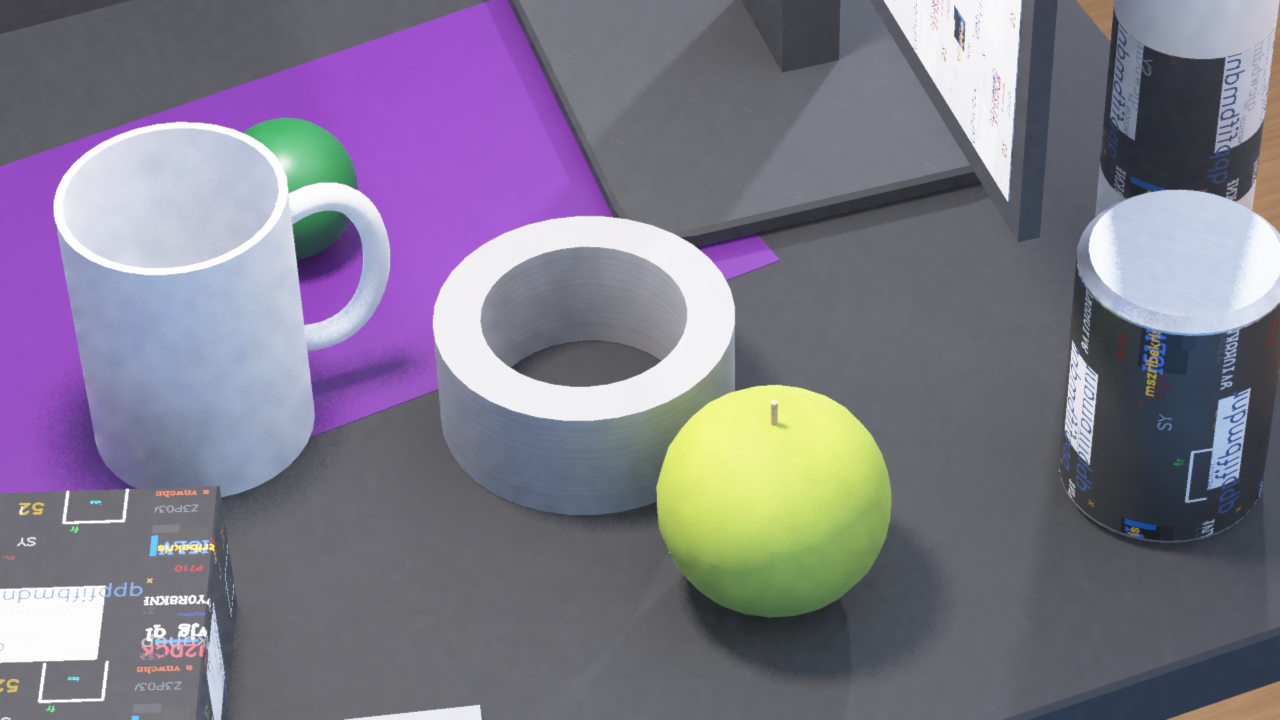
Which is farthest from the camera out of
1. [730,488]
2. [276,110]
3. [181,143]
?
[276,110]

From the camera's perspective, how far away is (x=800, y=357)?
1325 millimetres

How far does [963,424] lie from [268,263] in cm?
26.8

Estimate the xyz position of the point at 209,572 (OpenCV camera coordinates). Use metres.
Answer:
(-0.144, 0.071, 1.168)

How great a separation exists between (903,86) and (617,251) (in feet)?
0.610

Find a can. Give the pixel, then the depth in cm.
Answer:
(1171, 365), 118.5 cm

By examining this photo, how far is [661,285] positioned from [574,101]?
15.3cm

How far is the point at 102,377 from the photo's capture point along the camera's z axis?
1.249 m

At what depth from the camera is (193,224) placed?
4.230ft

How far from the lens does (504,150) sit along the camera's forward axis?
141.8cm

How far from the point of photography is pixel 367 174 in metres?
1.408

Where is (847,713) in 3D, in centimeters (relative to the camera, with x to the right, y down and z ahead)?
(7.1, 12.1, 119.5)

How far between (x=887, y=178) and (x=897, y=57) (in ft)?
0.254

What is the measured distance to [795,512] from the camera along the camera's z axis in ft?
3.860

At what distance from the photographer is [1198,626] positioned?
1.220 metres

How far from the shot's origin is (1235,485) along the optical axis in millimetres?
1234

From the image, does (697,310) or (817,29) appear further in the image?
(817,29)
